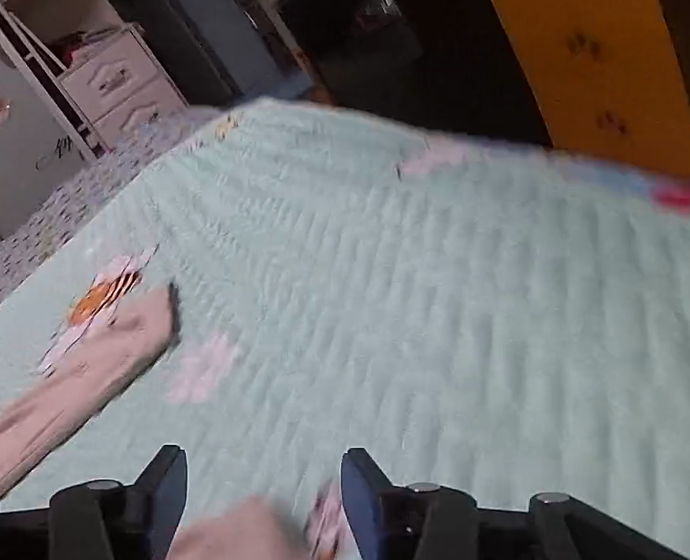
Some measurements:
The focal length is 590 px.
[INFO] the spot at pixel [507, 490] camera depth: 7.3 inches
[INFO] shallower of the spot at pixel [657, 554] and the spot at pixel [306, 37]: the spot at pixel [657, 554]
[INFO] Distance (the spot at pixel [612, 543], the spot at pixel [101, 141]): 96.9 inches
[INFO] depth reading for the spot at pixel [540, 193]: 12.4 inches
